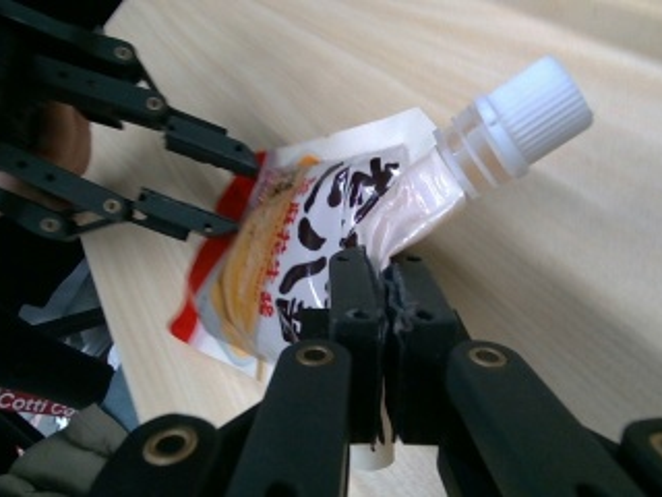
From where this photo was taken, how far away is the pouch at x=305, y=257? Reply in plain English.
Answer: It's about 5.3 in away.
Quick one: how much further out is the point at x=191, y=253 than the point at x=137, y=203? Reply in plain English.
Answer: The gap is 2.2 in.
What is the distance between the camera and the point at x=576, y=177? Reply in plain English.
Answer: The point at x=576, y=177 sits about 5.4 in away.
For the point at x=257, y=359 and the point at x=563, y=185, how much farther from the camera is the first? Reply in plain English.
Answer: Looks like 1.0 in.
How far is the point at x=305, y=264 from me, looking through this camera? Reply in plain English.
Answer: Depth: 5.2 in.
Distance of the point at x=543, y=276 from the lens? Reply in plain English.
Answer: Somewhere near 5.2 in.
